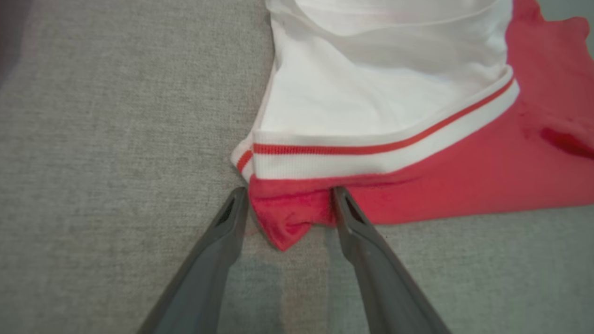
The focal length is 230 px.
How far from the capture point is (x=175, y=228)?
8.7 cm

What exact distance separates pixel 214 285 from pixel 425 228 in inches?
4.07

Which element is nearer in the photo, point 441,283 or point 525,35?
point 441,283

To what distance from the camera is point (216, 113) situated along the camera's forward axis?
10.8 cm

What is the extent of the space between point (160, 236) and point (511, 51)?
0.268 meters

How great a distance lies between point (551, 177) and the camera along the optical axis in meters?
0.136

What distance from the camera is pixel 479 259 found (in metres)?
0.119

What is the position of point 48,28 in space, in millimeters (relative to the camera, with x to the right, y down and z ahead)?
(-119, -67, 104)

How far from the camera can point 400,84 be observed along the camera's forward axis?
0.121m

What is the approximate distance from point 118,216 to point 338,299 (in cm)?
9.2

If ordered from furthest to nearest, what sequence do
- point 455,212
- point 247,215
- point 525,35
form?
point 525,35 → point 455,212 → point 247,215

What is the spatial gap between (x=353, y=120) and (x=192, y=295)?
85 mm

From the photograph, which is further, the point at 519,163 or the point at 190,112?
the point at 519,163

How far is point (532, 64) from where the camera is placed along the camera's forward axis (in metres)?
0.176

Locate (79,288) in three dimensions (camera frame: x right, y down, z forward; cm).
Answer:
(-7.4, 4.2, 7.3)

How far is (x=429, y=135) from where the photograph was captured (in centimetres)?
11.1

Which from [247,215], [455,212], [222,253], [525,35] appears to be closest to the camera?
[222,253]

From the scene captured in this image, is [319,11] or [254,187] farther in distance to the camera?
[319,11]

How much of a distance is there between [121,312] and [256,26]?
5.95 inches

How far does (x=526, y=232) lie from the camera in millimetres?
135

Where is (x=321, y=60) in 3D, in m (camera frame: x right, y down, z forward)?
(0.012, -0.053, 0.116)

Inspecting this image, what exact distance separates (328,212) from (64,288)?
0.328ft

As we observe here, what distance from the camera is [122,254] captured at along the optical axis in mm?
79
